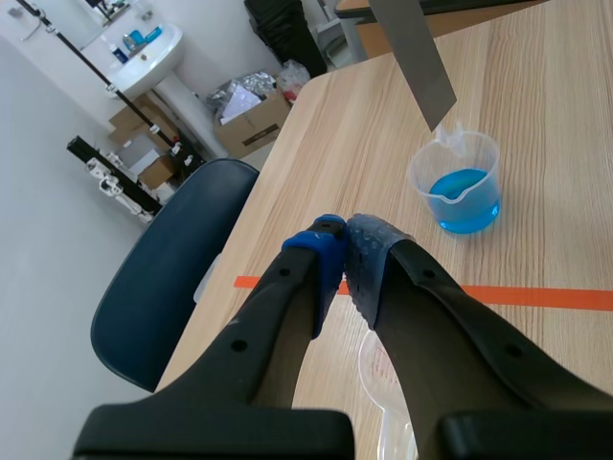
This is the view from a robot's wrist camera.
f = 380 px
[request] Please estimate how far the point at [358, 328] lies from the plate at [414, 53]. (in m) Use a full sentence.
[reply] As the crow flies, the point at [358, 328] to the plate at [414, 53] is 0.29 m.
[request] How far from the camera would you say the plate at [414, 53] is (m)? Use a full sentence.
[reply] Relative to the camera, the plate at [414, 53] sits at a depth of 0.31 m.
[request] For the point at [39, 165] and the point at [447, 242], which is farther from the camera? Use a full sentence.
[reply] Of the point at [39, 165] and the point at [447, 242], the one farther from the camera is the point at [39, 165].
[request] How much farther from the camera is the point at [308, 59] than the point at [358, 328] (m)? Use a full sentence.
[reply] Along the viewing axis, the point at [308, 59] lies beyond the point at [358, 328] by 1.95 m.
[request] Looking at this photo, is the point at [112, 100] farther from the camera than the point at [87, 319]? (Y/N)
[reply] Y
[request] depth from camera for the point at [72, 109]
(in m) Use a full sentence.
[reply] As far as I can tell, the point at [72, 109] is 2.10 m from the camera.
